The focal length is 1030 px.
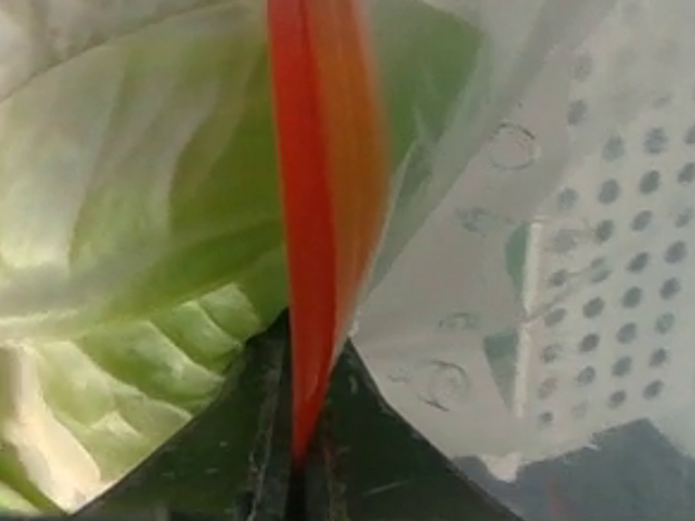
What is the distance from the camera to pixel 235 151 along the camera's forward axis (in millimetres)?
117

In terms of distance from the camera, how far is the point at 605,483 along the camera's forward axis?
479 millimetres

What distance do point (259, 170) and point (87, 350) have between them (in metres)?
0.03

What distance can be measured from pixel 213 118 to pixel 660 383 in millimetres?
309

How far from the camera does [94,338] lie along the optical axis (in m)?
0.12

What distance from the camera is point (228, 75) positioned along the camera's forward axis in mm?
117

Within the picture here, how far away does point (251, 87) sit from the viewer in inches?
4.65

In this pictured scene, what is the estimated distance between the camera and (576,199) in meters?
0.33

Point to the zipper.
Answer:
[326, 120]

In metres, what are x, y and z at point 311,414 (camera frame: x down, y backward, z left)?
(0.015, -0.103, 0.004)

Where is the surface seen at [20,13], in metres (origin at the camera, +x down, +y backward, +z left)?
(-0.029, -0.116, 0.038)

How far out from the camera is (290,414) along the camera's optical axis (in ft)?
0.34

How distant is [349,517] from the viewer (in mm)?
79

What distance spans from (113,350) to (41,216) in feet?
0.06
